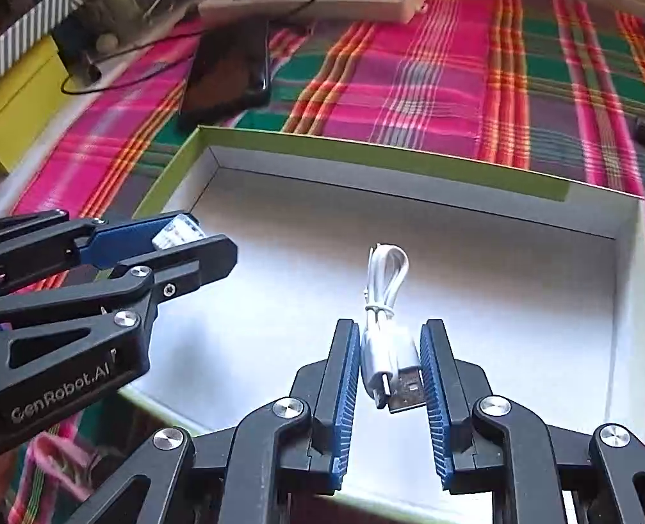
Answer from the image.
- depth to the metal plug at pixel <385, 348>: 4.7 in
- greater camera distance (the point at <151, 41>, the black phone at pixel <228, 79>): the point at <151, 41>
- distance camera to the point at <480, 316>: 6.3 in
